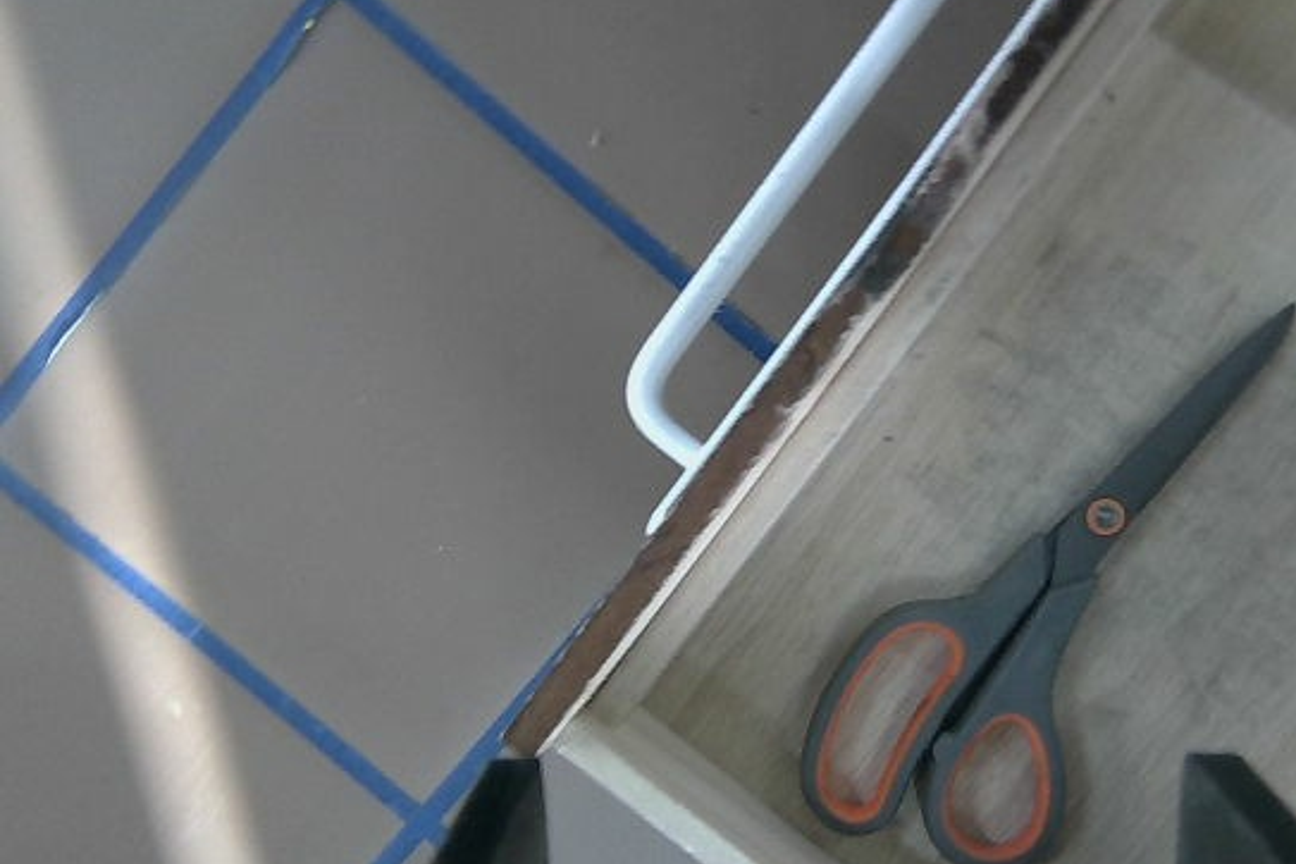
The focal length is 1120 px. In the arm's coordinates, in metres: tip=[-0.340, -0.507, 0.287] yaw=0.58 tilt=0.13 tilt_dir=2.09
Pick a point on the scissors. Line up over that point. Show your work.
Scissors: pixel (941, 695)
Going straight down, the gripper lands at: (833, 592)
Error right in the image: about 0.030 m
Error up in the image: about -0.027 m
Image right, in the arm's axes = (cos(yaw), sin(yaw)) = (cos(0.58), sin(0.58)) = (0.836, 0.548)
Image up, in the arm's axes = (-sin(yaw), cos(yaw)) = (-0.548, 0.836)
Move = error right * image right + error up * image up = 0.030 * (0.836, 0.548) + (-0.027) * (-0.548, 0.836) = (0.040, -0.006) m
Target = tip + move = (-0.340, -0.507) + (0.040, -0.006) = (-0.300, -0.513) m
Length of the move = sqrt(0.040^2 + (-0.006)^2) = 0.040 m
Lined up already (within 0.02 m)? 0.040 >= 0.02, so no
